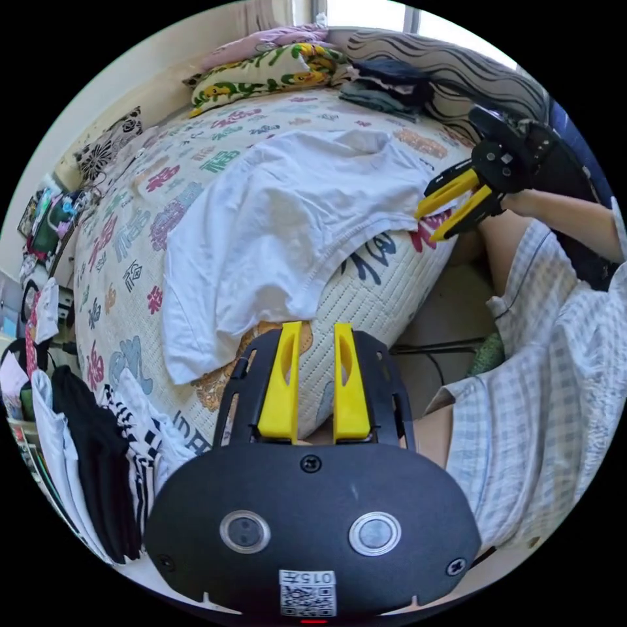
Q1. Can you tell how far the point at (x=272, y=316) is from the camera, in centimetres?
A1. 28.5 cm.

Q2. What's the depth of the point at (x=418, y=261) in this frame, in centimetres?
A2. 31.1 cm.

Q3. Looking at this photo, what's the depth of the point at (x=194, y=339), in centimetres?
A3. 27.2 cm.

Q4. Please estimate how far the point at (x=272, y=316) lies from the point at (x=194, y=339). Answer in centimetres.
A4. 14.2 cm.

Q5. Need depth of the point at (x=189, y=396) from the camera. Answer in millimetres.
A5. 262 mm.

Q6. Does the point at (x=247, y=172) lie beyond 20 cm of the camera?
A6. Yes.

